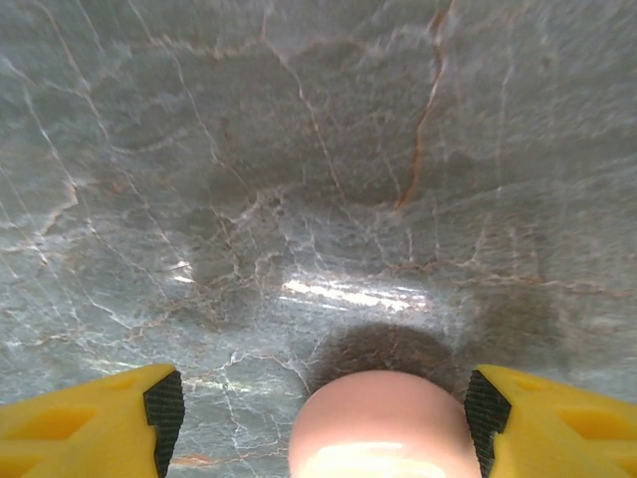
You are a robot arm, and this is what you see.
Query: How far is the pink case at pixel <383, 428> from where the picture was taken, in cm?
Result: It's roughly 8.6 centimetres from the lens.
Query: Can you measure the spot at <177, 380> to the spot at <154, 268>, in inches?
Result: Roughly 1.1 inches.
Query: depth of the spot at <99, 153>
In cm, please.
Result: 8.7 centimetres, roughly.
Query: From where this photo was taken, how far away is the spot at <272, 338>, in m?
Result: Around 0.103 metres.
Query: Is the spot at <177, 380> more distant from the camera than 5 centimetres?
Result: Yes.
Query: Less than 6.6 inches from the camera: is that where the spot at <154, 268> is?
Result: Yes.
